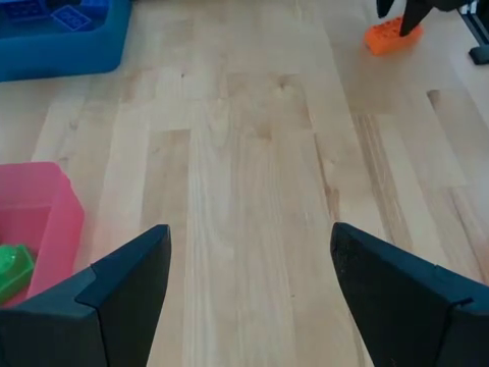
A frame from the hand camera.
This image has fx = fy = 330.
1. If the small orange studded plastic brick @ [384, 41] were nudged toward the picture's centre line, which way would it travel, left or right?
Left
2. With the camera's leftward direction counted as positive, is the sideways correction the gripper needs to line up with the small orange studded plastic brick @ [384, 41] negative or positive?
Negative
